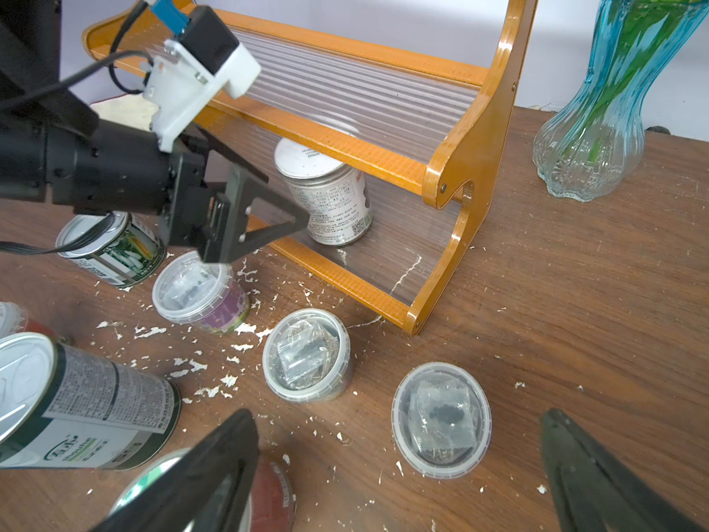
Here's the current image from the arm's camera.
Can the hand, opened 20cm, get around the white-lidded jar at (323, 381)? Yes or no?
Yes.
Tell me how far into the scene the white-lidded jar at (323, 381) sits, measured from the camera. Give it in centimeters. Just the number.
22.4
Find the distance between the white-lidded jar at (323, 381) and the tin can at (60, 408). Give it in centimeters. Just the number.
16.4
